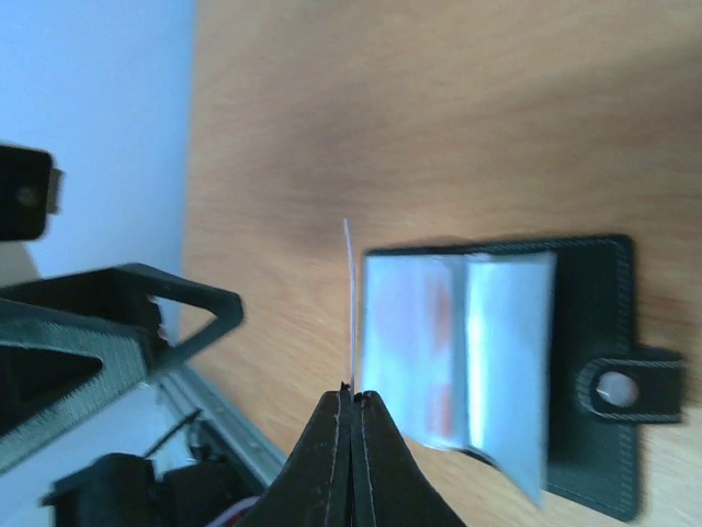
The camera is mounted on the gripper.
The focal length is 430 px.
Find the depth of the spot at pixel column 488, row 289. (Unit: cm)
Estimated at 19.6 centimeters.
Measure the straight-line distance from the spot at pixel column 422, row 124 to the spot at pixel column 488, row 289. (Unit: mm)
103 millimeters or so.
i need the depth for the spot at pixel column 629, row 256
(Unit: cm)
Maybe 15.5 centimeters.
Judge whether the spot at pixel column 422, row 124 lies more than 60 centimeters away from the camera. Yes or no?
no
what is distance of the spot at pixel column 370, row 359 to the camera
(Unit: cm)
I'd say 25.6 centimeters.
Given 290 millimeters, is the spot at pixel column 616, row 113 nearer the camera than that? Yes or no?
yes
